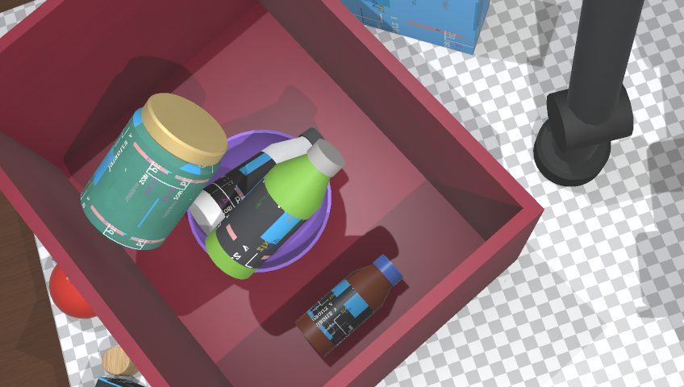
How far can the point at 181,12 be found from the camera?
2.740 feet

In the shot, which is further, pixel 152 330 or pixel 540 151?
pixel 540 151

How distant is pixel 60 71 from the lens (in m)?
0.77

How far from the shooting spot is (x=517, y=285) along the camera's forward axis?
2.704 ft

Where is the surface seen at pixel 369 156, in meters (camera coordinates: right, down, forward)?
(0.028, -0.038, 0.869)

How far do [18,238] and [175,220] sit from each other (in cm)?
96.4

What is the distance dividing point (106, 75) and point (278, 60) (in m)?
0.18

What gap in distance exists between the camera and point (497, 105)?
87.1cm

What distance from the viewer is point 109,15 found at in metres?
0.76

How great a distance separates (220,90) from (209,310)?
0.766 feet

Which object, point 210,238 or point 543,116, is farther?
point 543,116

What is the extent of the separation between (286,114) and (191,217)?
0.15 meters

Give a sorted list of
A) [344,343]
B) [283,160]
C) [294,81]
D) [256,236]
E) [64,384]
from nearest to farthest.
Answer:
[256,236], [283,160], [344,343], [294,81], [64,384]

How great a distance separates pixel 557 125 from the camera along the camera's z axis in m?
0.73

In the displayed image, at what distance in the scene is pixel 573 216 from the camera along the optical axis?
0.83 m

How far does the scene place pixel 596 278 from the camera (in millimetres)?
818

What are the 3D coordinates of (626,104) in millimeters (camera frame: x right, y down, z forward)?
(238, -74, 710)
